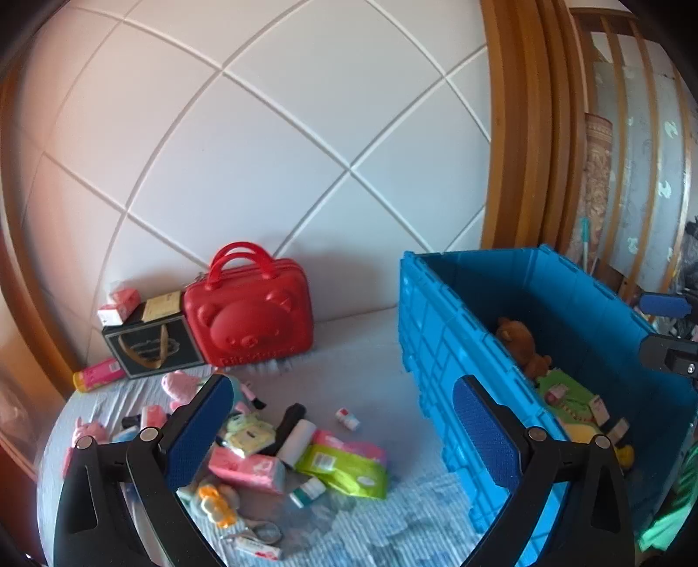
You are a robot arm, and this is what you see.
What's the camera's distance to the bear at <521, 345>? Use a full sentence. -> The estimated depth of the bear at <521, 345> from the camera is 49.8 cm.
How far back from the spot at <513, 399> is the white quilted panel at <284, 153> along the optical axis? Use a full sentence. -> The white quilted panel at <284, 153> sits deeper in the scene than the spot at <513, 399>, by 35.5 cm.
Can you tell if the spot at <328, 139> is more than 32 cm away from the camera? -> Yes.
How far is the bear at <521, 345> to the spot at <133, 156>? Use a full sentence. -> The real-world distance between the bear at <521, 345> and the spot at <133, 156> is approximately 102.5 cm.
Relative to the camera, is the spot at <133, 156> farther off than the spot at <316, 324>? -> No.
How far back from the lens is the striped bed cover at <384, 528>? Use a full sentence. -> Judging by eye, the striped bed cover at <384, 528> is 32.6 cm from the camera.
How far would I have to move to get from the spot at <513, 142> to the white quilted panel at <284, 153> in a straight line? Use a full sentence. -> A string stretched from the spot at <513, 142> to the white quilted panel at <284, 153> would measure 65.7 cm.
